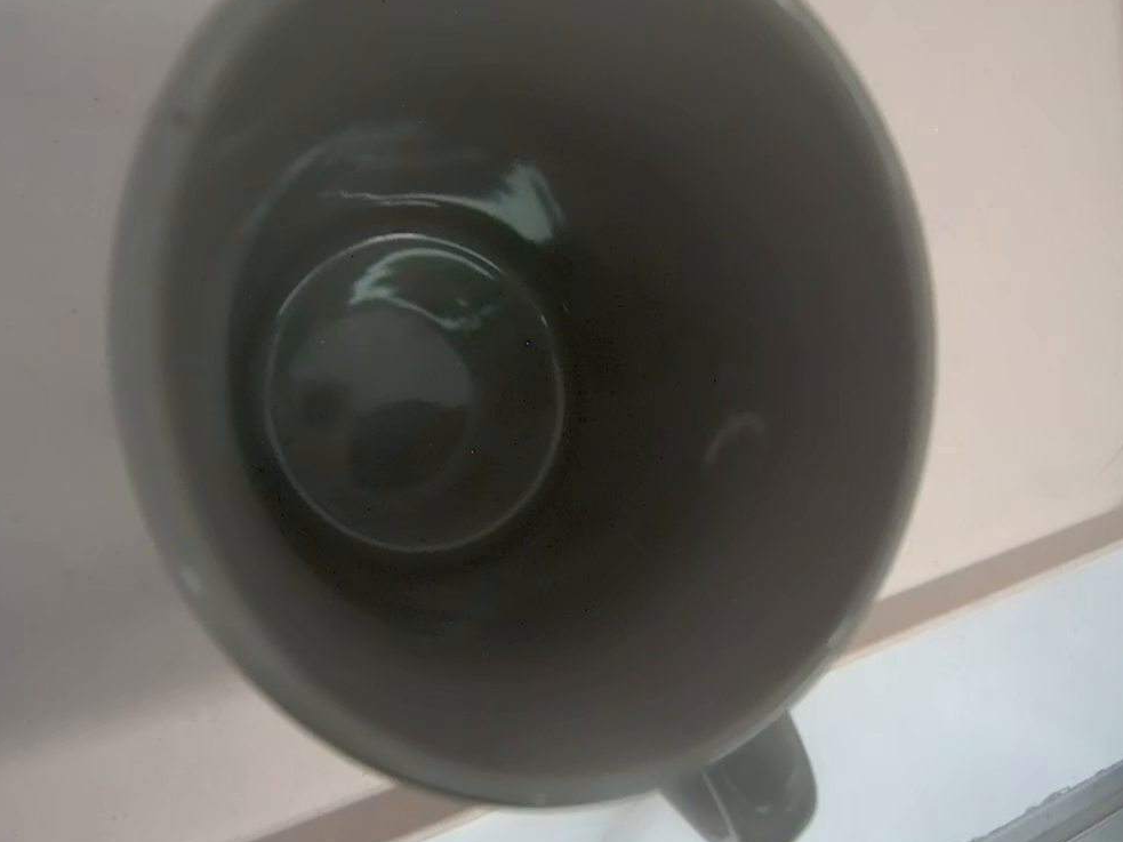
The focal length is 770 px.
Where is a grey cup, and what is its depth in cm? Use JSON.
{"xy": [412, 398], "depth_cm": 16.2}
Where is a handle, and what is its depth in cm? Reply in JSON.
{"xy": [748, 798], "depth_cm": 10.2}
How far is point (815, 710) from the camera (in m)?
0.231
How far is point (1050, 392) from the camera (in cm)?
26.1
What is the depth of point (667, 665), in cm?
9.5
